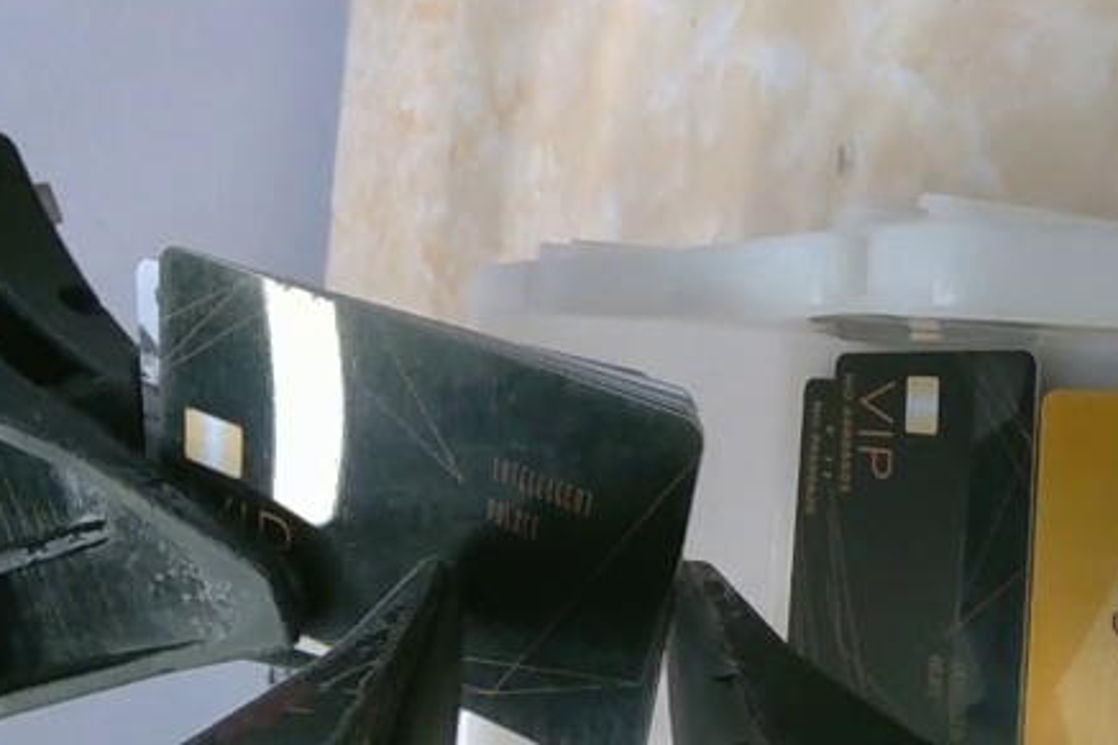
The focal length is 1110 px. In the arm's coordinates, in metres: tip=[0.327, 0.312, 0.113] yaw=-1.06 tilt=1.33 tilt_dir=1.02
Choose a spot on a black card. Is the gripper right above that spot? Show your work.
Black card: at (438, 444)
Spot straight below the gripper: (572, 576)
Gap right in the picture ~ -0.002 m
Gap up in the picture ~ 0.017 m
Picture right, in the arm's axes = (cos(yaw), sin(yaw)) = (cos(-1.06), sin(-1.06)) = (0.489, -0.872)
Picture up, in the arm's axes = (-sin(yaw), cos(yaw)) = (0.872, 0.489)
Move = gap right * picture right + gap up * picture up = -0.002 * (0.489, -0.872) + 0.017 * (0.872, 0.489) = (0.014, 0.010) m
Goal = tip + move = (0.327, 0.312) + (0.014, 0.010) = (0.341, 0.322) m
Length of the move = sqrt(0.014**2 + 0.010**2) = 0.017 m
Lined up (within 0.02 m)? 0.017 < 0.02, so yes
